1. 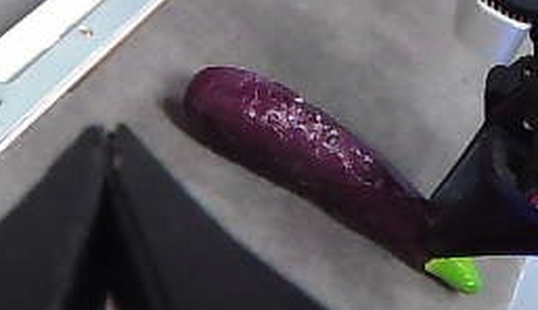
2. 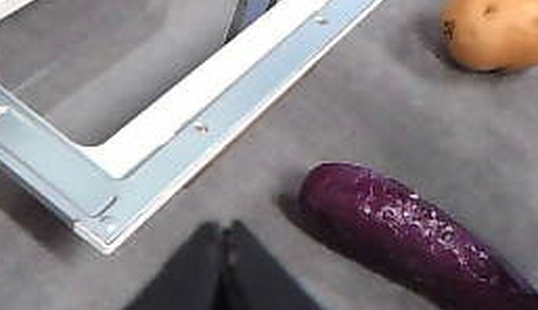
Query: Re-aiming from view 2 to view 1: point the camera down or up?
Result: down
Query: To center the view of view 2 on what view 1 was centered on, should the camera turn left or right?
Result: right
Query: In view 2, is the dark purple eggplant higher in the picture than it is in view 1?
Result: no
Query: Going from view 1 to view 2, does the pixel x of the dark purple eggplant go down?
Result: no
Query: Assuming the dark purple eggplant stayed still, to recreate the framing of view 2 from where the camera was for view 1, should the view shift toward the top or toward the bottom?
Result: toward the top
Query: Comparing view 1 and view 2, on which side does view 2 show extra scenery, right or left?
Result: left
